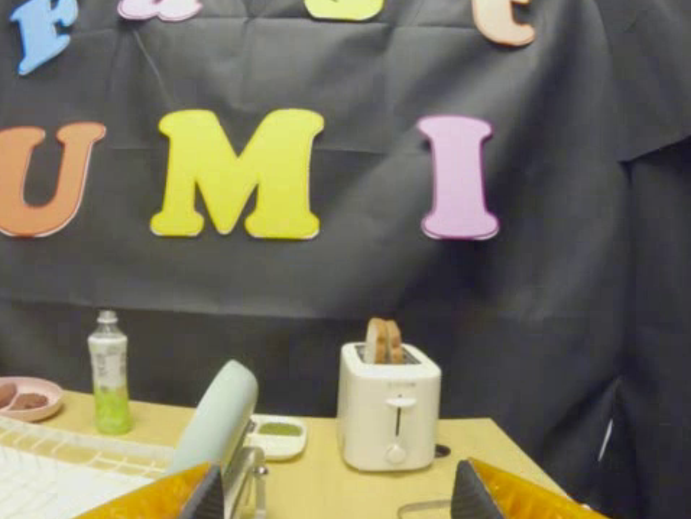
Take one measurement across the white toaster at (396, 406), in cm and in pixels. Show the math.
Physical size ≈ 12.9 cm
Edges: (336, 404), (439, 409)
Size in the image = √((439 − 336)² + (409 − 404)²) = 103 px
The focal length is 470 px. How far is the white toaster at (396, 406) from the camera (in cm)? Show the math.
Distance from the camera = focal length × physical size / size in the image = 470 × 12.9 / 103 = 58.9 cm
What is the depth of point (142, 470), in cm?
46.9
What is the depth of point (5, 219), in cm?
80.4
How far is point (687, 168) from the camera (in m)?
0.65
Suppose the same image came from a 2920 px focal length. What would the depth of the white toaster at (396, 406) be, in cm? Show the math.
Distance from the camera = focal length × physical size / size in the image = 2920 × 12.9 / 103 = 365.7 cm
